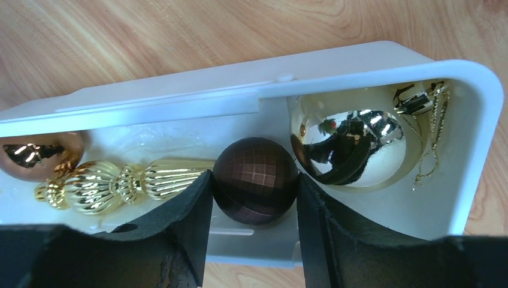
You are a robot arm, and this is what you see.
dist the shiny gold ball near (39, 157) to the dark brown ball near (254, 167) (cm)	14.2
the dark brown ball near (254, 167) span across (cm)	4.0
